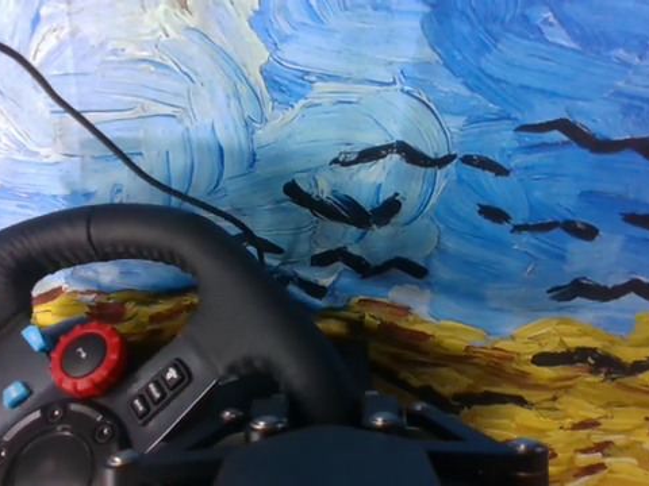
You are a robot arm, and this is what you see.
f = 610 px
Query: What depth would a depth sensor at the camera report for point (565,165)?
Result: about 33.2 cm
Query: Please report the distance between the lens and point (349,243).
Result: about 37.1 cm
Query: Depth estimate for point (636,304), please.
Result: about 35.7 cm
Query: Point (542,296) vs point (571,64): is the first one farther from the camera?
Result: yes
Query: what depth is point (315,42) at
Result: about 32.4 cm
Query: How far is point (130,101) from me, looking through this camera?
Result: about 34.7 cm
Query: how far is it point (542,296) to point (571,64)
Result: about 13.5 cm
